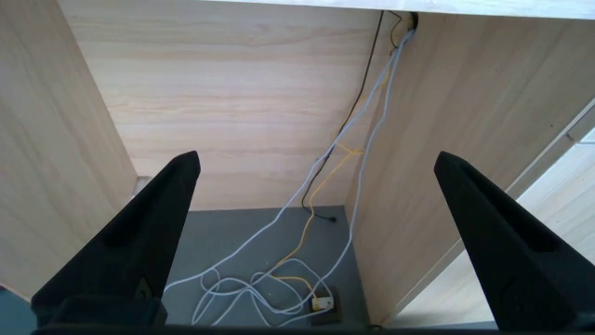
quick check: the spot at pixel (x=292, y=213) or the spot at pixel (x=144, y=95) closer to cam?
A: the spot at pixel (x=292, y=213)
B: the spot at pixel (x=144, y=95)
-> B: the spot at pixel (x=144, y=95)
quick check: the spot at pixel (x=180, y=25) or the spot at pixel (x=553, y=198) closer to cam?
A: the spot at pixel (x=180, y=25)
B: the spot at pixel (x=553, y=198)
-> B: the spot at pixel (x=553, y=198)
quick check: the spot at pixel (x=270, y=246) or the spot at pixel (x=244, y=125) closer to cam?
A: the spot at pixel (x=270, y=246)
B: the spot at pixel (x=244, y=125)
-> B: the spot at pixel (x=244, y=125)
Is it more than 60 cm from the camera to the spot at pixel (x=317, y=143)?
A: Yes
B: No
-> A: Yes
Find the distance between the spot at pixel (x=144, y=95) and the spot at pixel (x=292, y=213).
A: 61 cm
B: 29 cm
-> A: 61 cm
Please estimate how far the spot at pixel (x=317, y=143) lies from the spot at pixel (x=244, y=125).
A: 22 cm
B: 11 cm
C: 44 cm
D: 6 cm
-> A: 22 cm
